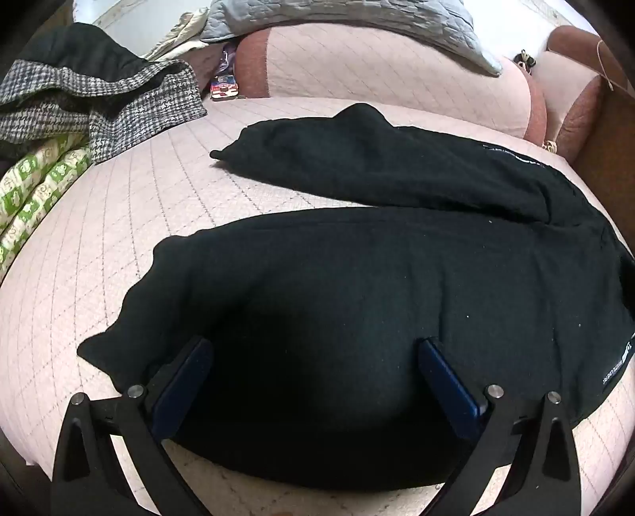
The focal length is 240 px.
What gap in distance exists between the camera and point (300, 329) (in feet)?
0.36

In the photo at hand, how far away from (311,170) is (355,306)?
0.13m

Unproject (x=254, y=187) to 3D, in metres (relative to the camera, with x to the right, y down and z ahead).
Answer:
(-0.051, -0.066, 0.193)

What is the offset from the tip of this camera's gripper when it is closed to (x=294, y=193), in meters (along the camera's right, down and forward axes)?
(-0.017, -0.093, 0.057)

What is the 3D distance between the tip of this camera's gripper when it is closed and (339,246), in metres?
0.05

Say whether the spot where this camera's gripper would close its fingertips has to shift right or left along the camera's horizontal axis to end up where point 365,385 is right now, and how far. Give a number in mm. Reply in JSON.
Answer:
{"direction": "right", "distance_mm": 22}

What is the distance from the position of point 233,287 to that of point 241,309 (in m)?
0.01

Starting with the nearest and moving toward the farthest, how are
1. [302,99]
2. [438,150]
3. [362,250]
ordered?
[362,250] → [438,150] → [302,99]

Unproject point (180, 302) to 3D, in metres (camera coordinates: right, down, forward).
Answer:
(-0.071, 0.019, 0.114)

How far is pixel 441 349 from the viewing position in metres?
0.09

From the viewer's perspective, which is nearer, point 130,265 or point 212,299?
point 212,299

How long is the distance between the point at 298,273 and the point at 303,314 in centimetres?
2.2

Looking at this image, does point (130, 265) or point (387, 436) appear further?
point (130, 265)

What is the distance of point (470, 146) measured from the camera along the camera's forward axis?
0.735 ft

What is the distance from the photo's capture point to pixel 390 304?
0.383 ft

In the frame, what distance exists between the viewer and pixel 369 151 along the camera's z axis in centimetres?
20.4

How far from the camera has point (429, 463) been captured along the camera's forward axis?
72mm

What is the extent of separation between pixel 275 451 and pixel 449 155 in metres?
0.27

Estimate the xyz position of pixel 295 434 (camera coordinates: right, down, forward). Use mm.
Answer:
(-8, 70, 84)

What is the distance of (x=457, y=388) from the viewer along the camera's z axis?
0.07m

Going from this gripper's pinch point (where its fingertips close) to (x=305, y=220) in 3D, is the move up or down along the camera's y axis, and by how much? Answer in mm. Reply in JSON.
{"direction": "up", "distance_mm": 64}

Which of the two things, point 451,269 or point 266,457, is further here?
point 451,269

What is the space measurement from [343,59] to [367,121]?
297mm

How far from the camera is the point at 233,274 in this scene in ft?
0.41

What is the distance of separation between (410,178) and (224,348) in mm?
174

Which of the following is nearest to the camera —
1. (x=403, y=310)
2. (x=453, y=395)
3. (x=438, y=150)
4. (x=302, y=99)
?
(x=453, y=395)

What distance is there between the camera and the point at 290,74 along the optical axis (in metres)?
0.39
